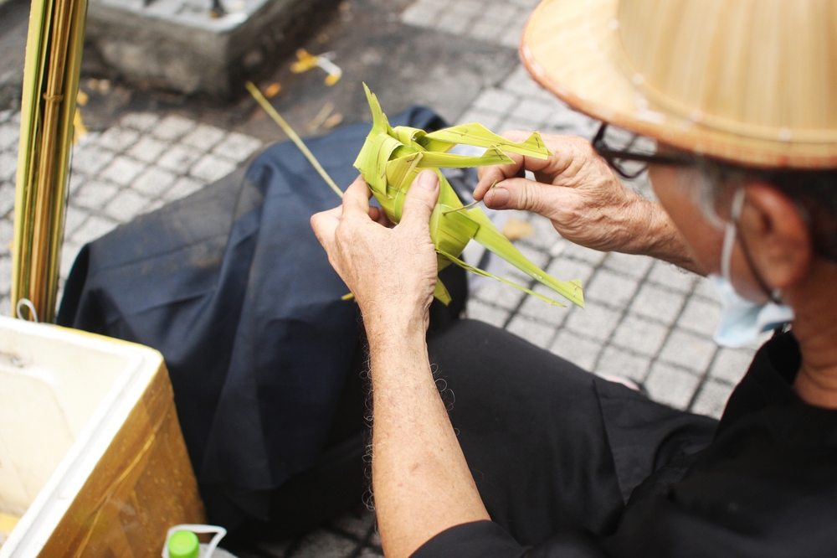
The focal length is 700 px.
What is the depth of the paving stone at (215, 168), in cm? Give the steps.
Endpoints: (190, 173), (235, 164)
True size ≈ 24.9 cm
Size in pixels = √((235 − 190)² + (173 − 164)²) = 46 px
Distance = focal length × true size / size in pixels = 700 × 24.9 / 46 = 378.9 cm
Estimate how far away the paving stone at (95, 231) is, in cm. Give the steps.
Endpoints: (69, 240), (109, 219)
True size ≈ 22.5 cm
Size in pixels = √((109 − 69)² + (240 − 219)²) = 45 px
Distance = focal length × true size / size in pixels = 700 × 22.5 / 45 = 350.0 cm
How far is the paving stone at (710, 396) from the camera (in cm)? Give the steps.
Endpoints: (719, 382), (705, 414)
True size ≈ 14.1 cm
Size in pixels = √((719 − 705)² + (414 − 382)²) = 35 px
Distance = focal length × true size / size in pixels = 700 × 14.1 / 35 = 282.0 cm
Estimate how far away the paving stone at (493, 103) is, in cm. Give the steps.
Endpoints: (479, 96), (514, 105)
True size ≈ 21.4 cm
Size in pixels = √((514 − 479)² + (105 − 96)²) = 36 px
Distance = focal length × true size / size in pixels = 700 × 21.4 / 36 = 416.1 cm
